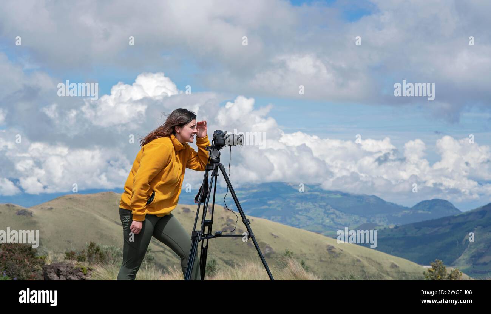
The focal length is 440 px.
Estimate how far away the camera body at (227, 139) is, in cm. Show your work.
Edge pixels: (212, 138), (244, 142)
True span ≈ 35.7 cm
Span in the image = √((244 − 212)² + (142 − 138)²) = 32 px
Depth = focal length × true span / span in the image = 440 × 35.7 / 32 = 490.9 cm
